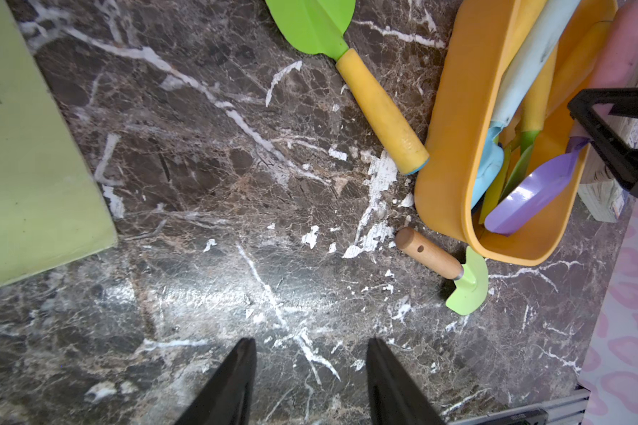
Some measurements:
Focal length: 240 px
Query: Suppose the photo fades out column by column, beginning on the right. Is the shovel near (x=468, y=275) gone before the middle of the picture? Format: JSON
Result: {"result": "yes"}
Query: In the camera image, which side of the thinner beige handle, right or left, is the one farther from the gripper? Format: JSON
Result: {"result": "right"}
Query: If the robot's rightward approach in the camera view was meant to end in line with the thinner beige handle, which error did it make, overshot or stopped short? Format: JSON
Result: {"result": "stopped short"}
